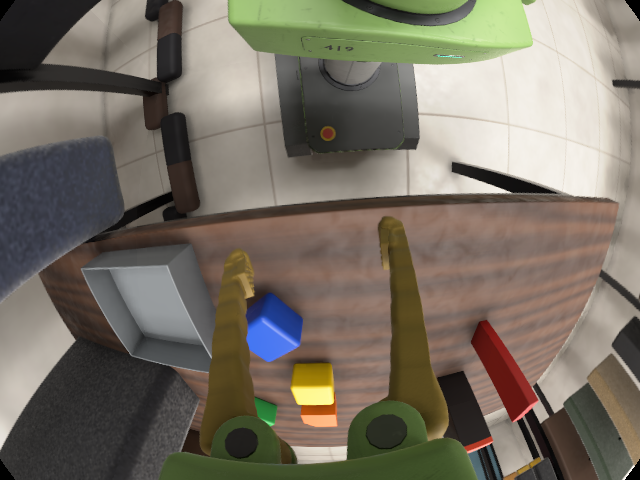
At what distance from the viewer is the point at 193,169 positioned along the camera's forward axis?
3.167 ft

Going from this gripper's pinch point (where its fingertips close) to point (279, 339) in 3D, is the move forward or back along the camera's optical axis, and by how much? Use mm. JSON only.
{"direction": "forward", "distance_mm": 65}

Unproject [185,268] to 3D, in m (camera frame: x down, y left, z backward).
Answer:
(0.032, 0.151, -0.232)

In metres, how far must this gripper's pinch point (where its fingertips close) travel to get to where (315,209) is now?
0.080

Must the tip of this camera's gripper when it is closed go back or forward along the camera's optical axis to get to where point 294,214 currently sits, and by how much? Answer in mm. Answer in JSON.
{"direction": "forward", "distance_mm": 62}

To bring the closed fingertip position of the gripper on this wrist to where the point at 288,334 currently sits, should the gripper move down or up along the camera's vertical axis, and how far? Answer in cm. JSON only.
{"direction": "down", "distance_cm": 9.8}

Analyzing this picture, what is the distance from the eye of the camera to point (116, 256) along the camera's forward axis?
0.777 ft

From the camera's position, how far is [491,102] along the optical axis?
2.566 ft

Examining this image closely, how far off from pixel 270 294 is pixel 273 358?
0.080 m

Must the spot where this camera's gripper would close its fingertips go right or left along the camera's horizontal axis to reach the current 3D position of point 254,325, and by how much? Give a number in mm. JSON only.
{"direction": "left", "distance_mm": 65}

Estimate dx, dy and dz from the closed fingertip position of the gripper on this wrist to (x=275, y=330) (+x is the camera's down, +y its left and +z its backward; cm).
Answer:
(9.1, 4.3, -6.0)

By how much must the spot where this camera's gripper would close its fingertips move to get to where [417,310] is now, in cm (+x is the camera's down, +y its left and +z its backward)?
(2.0, -4.0, 9.7)

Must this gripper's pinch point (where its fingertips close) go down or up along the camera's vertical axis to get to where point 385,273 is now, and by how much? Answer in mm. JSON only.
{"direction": "down", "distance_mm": 33}

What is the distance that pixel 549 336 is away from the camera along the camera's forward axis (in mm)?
329

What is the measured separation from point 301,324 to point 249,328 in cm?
6.6

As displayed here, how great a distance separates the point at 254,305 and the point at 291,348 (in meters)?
0.069

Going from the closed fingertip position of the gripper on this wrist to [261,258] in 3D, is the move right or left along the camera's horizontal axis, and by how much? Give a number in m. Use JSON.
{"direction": "left", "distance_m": 0.061}

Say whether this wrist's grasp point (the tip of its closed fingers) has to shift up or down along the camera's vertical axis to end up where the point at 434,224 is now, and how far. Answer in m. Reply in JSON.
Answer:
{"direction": "up", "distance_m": 0.022}

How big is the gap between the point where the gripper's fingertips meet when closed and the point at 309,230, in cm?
6.9

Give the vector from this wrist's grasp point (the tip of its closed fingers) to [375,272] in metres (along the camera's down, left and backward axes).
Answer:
(0.032, -0.068, -0.085)
